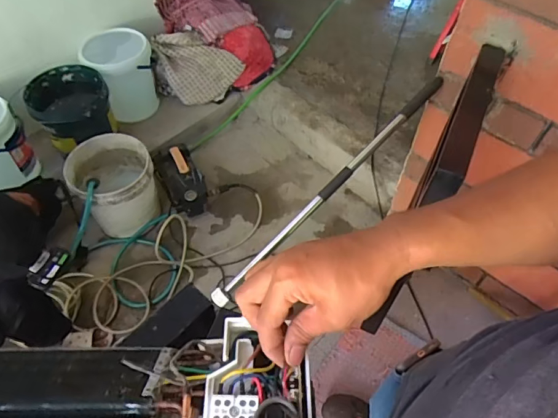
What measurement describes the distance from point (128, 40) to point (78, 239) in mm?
864

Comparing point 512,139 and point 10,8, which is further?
point 10,8

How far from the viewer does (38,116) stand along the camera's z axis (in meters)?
1.57

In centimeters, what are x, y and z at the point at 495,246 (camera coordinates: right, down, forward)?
(18.0, 3.1, 35.9)

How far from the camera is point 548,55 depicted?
2.924ft

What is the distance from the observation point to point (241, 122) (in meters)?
2.02

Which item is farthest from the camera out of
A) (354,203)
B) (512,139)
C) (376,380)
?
(354,203)

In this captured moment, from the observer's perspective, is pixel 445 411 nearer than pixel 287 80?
Yes

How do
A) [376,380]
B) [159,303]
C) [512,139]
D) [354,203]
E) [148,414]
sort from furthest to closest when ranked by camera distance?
1. [354,203]
2. [159,303]
3. [376,380]
4. [512,139]
5. [148,414]

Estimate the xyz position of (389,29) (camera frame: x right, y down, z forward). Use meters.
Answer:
(0.548, -0.889, 2.137)

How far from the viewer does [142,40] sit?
1847mm

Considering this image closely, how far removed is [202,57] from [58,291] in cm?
113.2

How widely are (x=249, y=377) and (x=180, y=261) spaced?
4.323 feet

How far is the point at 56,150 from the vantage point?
5.874 ft

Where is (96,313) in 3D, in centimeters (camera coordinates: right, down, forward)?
(-64.4, 37.0, 152.7)

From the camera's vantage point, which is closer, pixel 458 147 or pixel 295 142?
pixel 458 147

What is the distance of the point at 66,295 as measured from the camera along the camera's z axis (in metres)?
1.55

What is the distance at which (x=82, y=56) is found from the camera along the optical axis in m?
1.81

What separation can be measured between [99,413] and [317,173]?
1592mm

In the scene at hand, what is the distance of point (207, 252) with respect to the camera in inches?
65.72

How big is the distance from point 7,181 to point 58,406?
148.6 centimetres

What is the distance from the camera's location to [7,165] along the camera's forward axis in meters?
1.57

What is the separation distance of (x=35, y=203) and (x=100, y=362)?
1219 mm
